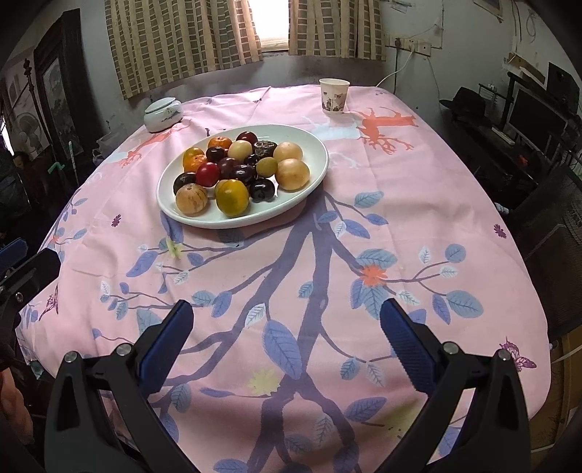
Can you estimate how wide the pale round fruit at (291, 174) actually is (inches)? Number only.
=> 1.7
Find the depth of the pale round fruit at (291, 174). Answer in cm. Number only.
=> 26.9
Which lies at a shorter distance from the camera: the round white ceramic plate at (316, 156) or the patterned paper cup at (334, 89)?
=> round white ceramic plate
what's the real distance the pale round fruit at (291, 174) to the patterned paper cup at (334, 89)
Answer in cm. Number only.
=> 31.1
